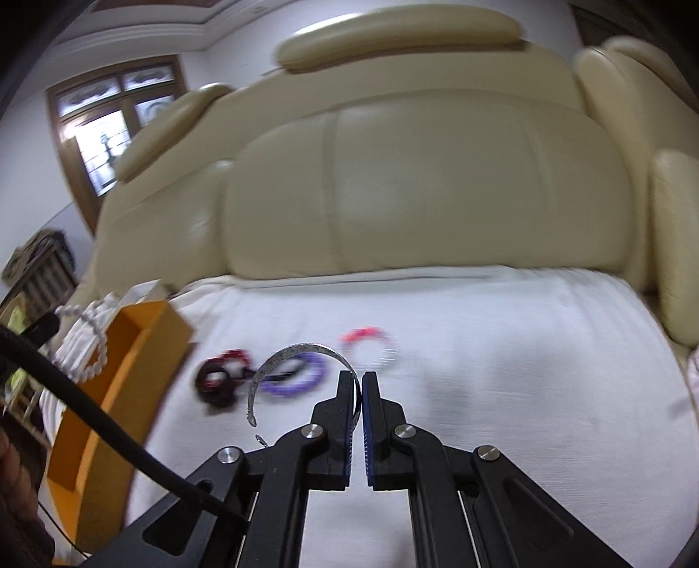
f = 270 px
Prompt: If I'm looking through this camera, how far away is the white towel located at 503,350 in cm?
Response: 22

Prompt: The white towel located at 503,350 is how far from the spot at 459,185 in cm?
Response: 19

Prompt: Looking at this photo, what's the depth of the spot at 320,166 in cm?
Response: 33

Prompt: Please compute the straight-line distance between the spot at 242,107 and the spot at 416,259. Answer in cm.
Response: 53

